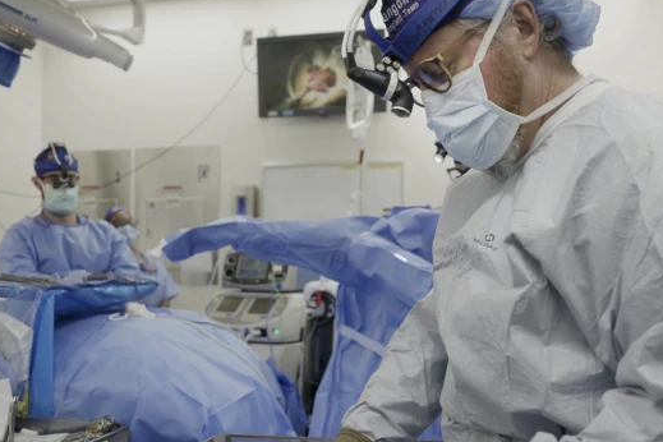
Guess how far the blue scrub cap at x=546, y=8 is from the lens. Estimated at 112.9 centimetres.
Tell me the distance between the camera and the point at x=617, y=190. Close to 93.6 centimetres.
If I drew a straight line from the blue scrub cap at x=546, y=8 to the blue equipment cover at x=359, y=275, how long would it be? Estimated: 135.4 centimetres.
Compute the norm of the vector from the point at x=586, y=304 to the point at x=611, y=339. approx 4.8 centimetres
